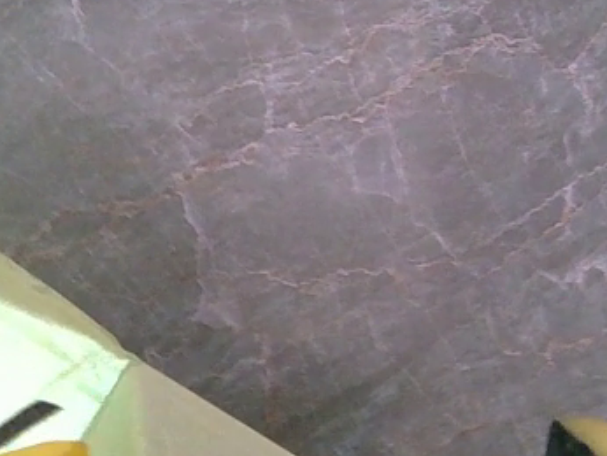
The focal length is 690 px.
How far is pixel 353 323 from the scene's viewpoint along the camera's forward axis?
0.228 m

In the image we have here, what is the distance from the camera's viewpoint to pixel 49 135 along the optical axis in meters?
0.191

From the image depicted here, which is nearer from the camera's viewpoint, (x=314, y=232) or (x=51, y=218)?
(x=51, y=218)

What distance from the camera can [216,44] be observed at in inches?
7.98

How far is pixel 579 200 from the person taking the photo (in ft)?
0.826

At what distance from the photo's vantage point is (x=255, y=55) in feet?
0.679

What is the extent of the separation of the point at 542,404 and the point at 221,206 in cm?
14.3

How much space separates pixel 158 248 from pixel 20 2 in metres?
0.078

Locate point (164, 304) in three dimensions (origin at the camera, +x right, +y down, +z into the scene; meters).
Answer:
(-0.042, 0.023, 0.207)

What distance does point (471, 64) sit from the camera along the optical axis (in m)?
0.231

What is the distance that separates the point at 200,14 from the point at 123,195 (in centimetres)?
5.7

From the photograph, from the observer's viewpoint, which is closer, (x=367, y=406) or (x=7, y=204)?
(x=7, y=204)

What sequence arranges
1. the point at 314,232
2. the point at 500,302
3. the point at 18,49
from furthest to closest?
the point at 500,302 > the point at 314,232 > the point at 18,49

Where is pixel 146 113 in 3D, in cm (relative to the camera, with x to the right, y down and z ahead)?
(-4.5, -3.3, 19.9)

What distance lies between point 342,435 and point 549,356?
0.276 ft

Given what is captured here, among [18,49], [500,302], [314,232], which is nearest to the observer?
[18,49]

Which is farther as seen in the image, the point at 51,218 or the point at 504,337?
the point at 504,337

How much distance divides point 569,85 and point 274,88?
0.110 metres

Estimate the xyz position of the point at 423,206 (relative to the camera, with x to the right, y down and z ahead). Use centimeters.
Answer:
(4.0, -0.7, 23.1)

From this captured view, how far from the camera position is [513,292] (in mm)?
247

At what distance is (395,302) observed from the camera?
232 mm

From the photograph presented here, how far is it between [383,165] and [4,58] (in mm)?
117

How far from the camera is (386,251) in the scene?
0.229 metres
